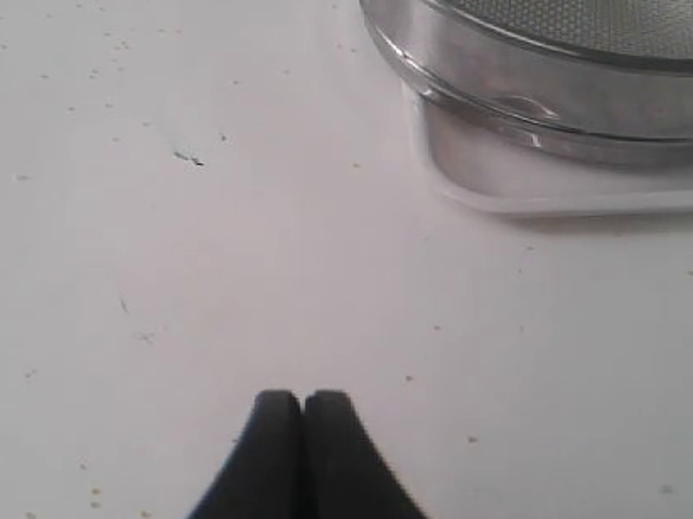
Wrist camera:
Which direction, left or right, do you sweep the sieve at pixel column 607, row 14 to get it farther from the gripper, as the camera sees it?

right

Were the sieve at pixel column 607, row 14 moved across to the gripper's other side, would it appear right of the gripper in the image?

no

